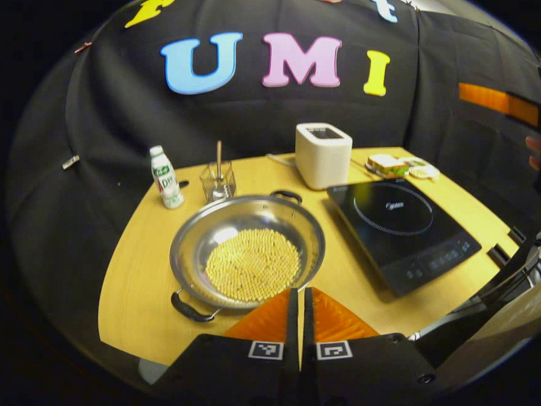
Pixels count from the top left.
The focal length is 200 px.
Please tell me the depth of the black induction cooktop as seen from the camera. Answer in mm. Use a full sentence. -> From the lens, the black induction cooktop is about 326 mm away.
Find a steel pot and give the pixel. -> (248, 251)
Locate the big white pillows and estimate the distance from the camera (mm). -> I don't see the big white pillows anywhere in the frame.
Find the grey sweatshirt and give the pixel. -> This photo doesn't show any grey sweatshirt.
Please determine how far apart pixel (263, 313) and pixel (421, 154) are. Answer in mm. Use a full sentence. -> As the crow flies, pixel (263, 313) to pixel (421, 154) is 1296 mm.
Can you tell if pixel (291, 110) is closer to the camera than pixel (418, 208)? -> no
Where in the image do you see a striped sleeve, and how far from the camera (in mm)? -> This image doesn't seem to have a striped sleeve in it.
